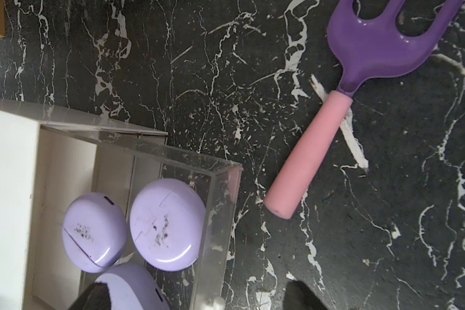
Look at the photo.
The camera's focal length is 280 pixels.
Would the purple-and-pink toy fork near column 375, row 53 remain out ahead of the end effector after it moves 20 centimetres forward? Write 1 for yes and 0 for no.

0

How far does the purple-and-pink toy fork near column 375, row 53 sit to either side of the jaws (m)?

right 0.129 metres

